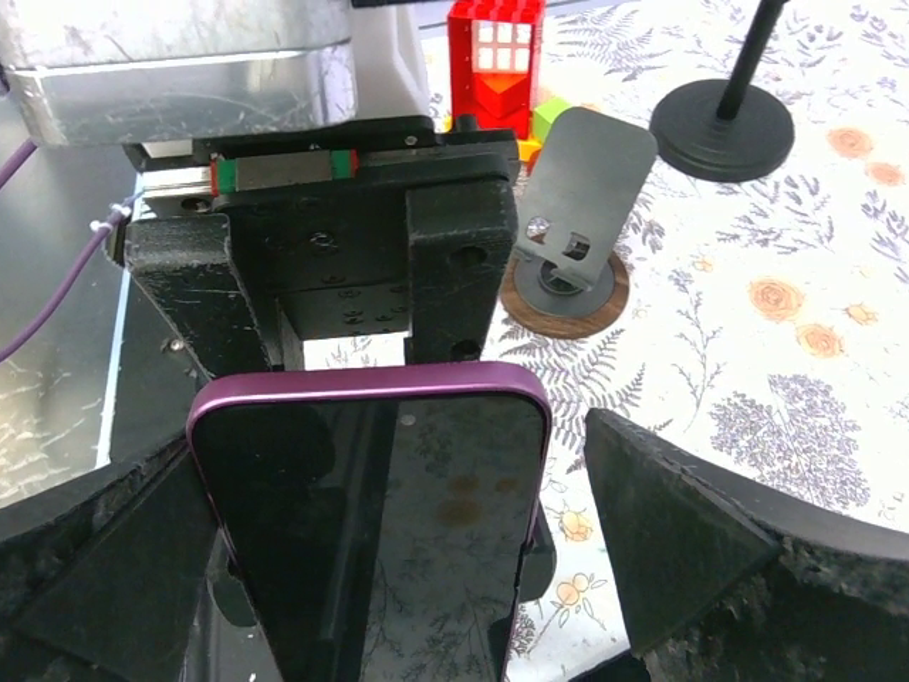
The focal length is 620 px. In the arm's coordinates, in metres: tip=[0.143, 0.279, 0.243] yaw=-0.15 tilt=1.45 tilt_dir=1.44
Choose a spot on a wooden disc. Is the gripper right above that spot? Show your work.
Wooden disc: pixel (561, 327)
Spot straight below the gripper: (407, 423)
Error right in the image ≈ 0.080 m
Error up in the image ≈ 0.178 m
Image right, in the arm's axes = (cos(yaw), sin(yaw)) = (cos(-0.15), sin(-0.15)) = (0.989, -0.149)
Image up, in the arm's axes = (-sin(yaw), cos(yaw)) = (0.149, 0.989)
Move = error right × image right + error up × image up = 0.080 × (0.989, -0.149) + 0.178 × (0.149, 0.989) = (0.106, 0.164) m
New position = tip + move = (0.143, 0.279) + (0.106, 0.164) = (0.249, 0.443) m
Length of the move = √(0.106² + 0.164²) = 0.195 m
Lined up (within 0.02 m)? 0.195 ≥ 0.02, so no
